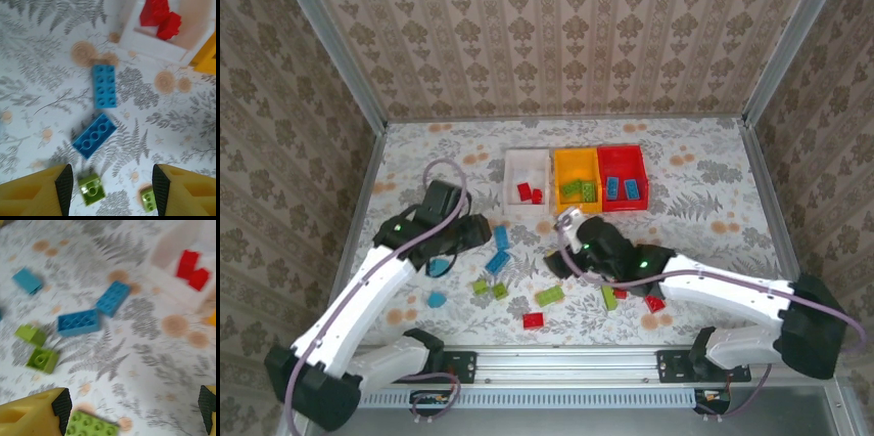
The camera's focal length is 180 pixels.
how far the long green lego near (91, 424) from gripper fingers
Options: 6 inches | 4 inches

6 inches

